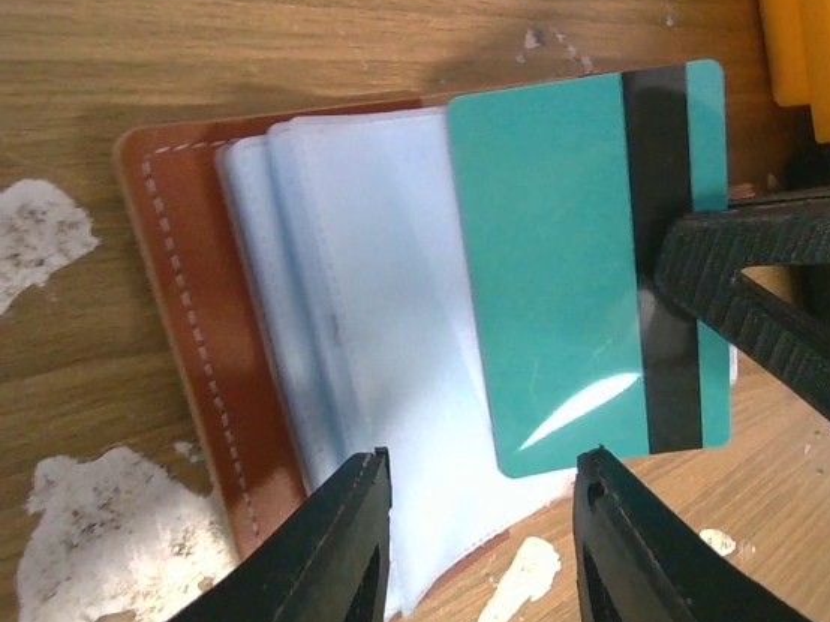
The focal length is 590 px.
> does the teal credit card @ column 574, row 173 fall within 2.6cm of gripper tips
No.
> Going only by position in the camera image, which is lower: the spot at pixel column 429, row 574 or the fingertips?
The spot at pixel column 429, row 574.
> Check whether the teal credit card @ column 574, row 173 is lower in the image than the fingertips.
No.
